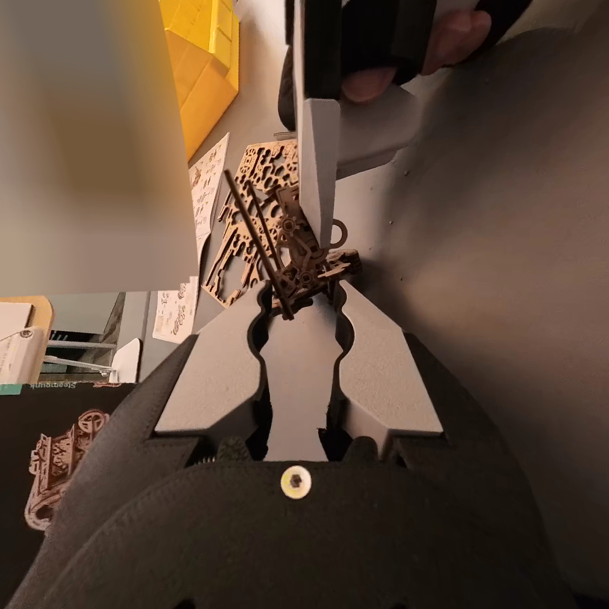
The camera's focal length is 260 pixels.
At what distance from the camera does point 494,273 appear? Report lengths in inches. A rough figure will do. 5
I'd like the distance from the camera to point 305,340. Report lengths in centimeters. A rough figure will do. 19
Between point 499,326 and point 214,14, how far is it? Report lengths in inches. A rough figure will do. 21
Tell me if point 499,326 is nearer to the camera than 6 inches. yes
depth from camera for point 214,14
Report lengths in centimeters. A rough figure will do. 36
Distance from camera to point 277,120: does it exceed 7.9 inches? yes
